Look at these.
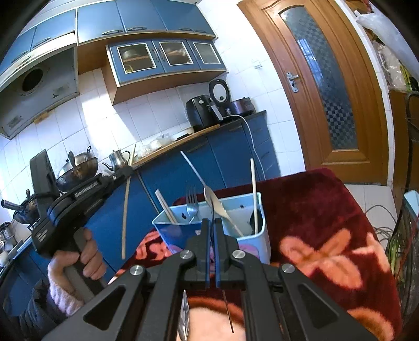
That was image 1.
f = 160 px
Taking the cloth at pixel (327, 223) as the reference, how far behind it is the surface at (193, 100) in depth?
90.4 centimeters

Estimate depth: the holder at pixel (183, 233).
23.7 centimeters

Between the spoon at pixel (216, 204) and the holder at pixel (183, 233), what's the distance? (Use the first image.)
6.9 centimeters

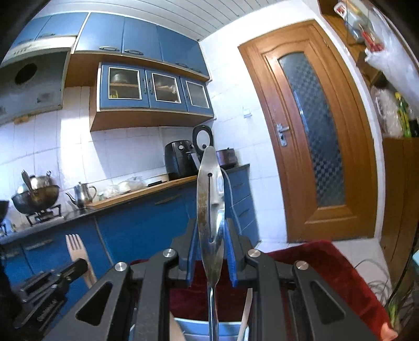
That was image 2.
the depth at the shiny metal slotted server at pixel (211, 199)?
12.4 centimeters

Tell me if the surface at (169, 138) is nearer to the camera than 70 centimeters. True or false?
false

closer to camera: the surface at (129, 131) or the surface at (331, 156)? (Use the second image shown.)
the surface at (331, 156)

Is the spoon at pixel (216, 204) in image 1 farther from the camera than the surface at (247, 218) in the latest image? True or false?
false

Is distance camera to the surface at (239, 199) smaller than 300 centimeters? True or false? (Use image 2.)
true

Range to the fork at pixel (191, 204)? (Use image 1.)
28.6 centimeters

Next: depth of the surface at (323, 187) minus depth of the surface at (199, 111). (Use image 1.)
-82.8 centimeters

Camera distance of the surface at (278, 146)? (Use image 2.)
119.5 centimeters

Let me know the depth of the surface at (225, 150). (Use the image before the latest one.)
106.9 centimeters

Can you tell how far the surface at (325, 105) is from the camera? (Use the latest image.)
87.1 centimeters

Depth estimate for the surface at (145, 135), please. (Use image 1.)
119.8 centimeters

